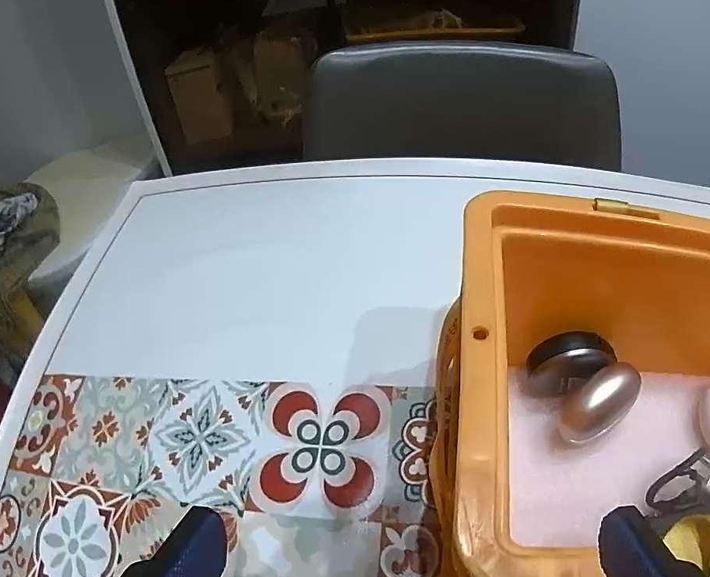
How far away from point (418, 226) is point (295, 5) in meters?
1.23

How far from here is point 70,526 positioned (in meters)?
0.29

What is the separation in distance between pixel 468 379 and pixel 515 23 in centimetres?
98.6

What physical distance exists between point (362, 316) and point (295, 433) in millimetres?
112

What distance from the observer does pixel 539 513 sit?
0.829ft

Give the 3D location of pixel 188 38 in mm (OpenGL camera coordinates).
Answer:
(-415, 624, -1024)

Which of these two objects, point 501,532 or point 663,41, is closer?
point 501,532

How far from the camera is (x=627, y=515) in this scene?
90mm

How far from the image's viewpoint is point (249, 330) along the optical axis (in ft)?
1.30

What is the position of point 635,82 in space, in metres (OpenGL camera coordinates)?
(0.502, 0.417, -0.743)

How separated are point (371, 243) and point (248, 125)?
803 mm

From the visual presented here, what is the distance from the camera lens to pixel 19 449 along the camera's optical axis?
0.34 meters

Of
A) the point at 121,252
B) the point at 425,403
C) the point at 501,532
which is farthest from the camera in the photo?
the point at 121,252

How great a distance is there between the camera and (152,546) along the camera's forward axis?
10.88 inches

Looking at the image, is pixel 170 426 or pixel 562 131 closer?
pixel 170 426

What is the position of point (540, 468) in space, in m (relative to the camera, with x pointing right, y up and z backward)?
(0.116, -0.111, -0.272)

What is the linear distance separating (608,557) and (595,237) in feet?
0.61

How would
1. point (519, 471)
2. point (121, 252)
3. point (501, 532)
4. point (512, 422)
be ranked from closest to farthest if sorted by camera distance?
point (501, 532), point (519, 471), point (512, 422), point (121, 252)

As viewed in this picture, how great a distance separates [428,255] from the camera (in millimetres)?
431

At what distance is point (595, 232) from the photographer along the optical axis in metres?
0.23

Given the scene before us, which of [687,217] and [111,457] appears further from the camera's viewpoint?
[111,457]

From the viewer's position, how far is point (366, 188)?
0.51 m

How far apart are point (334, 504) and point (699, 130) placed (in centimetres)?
100.2
